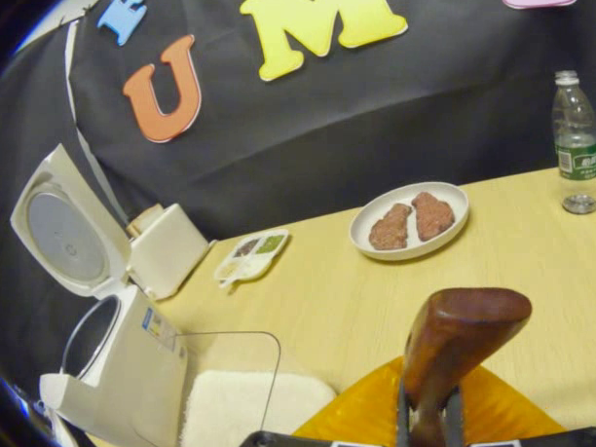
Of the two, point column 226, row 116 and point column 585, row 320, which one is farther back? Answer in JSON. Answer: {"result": "point column 226, row 116"}
